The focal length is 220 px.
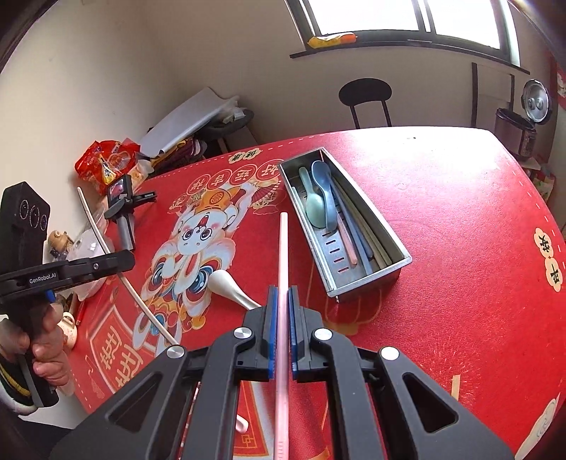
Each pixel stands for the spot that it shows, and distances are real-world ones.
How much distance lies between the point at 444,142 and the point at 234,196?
0.496m

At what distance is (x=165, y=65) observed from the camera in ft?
3.101

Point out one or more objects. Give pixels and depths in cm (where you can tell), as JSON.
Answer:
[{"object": "pink chopstick", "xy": [283, 269], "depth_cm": 13.3}, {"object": "red-clothed counter", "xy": [460, 248], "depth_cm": 21.7}, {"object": "cream spoon", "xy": [226, 283], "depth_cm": 29.1}, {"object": "steel utensil tray", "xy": [396, 272]}]

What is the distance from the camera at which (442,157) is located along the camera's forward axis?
329 millimetres

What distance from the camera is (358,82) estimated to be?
71.8 cm

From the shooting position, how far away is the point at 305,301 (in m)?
0.256

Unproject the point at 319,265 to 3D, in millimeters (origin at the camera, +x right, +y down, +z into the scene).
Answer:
(41, 33, 232)

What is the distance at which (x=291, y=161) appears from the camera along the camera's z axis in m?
0.402

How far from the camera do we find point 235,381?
2.36 inches

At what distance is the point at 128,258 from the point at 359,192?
0.287 metres

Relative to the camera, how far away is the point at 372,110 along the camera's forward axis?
100.8 cm

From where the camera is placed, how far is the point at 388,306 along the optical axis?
0.703ft

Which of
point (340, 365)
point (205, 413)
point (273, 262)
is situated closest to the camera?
point (205, 413)

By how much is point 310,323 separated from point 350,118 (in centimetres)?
128.3

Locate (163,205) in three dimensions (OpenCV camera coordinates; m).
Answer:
(-0.343, -0.089, 0.565)

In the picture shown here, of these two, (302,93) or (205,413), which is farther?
(302,93)

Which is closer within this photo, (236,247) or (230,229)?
(236,247)

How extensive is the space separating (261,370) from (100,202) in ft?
3.175
